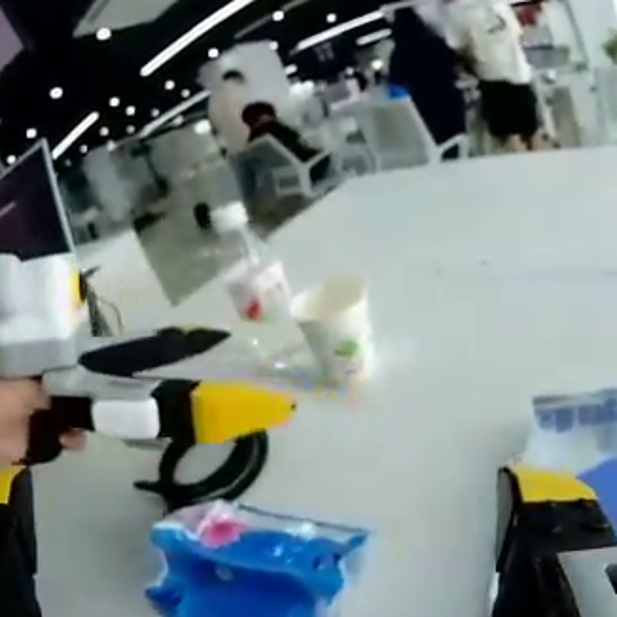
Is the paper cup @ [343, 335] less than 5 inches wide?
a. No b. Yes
b. Yes
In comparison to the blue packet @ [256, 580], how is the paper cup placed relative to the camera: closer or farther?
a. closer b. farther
b. farther
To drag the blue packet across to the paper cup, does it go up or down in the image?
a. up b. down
a. up
